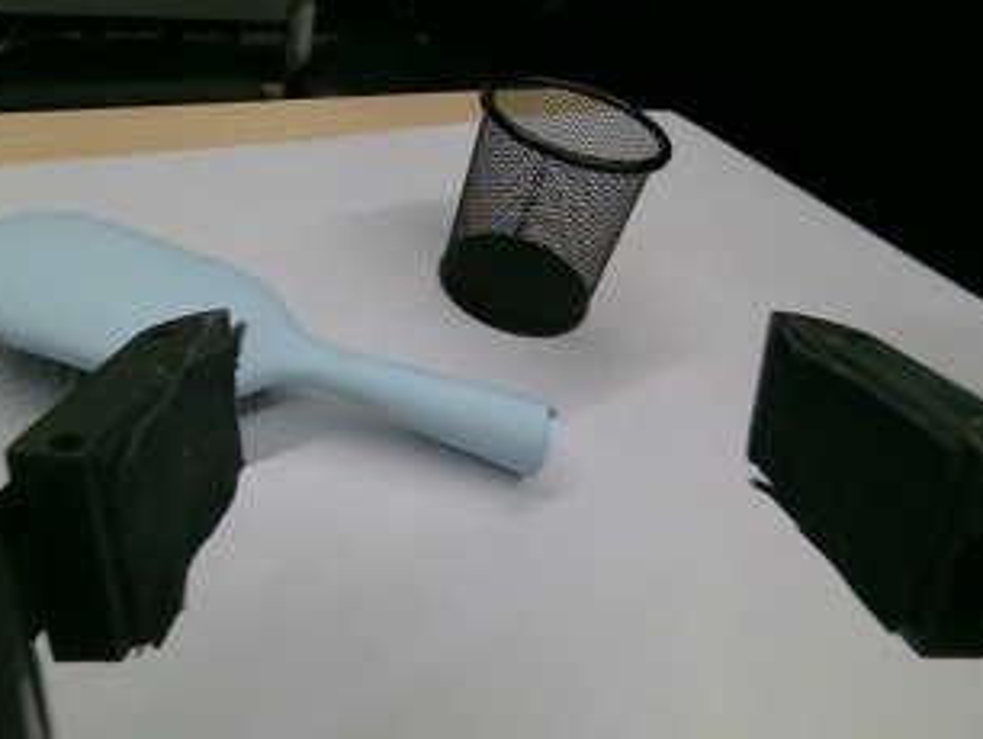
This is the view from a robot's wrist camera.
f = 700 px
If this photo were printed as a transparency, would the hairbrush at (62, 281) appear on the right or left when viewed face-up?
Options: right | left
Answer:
left
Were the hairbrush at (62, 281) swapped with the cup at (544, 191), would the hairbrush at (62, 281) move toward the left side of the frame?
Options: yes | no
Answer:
no
